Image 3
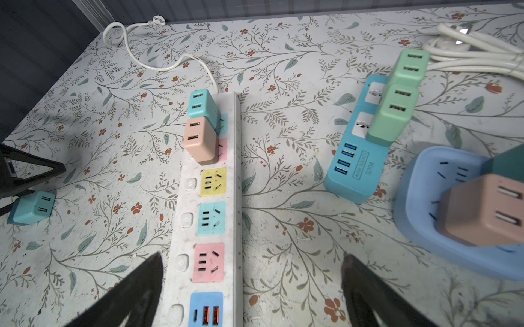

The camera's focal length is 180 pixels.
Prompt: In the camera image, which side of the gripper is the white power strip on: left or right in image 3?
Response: Left

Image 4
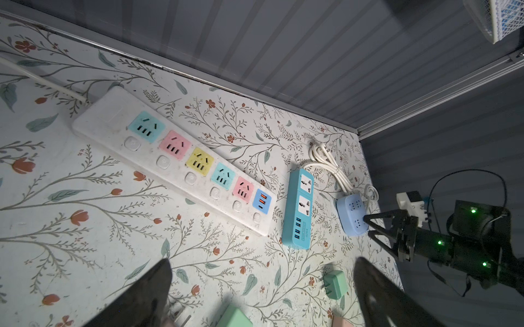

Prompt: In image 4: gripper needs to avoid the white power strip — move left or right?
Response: Right

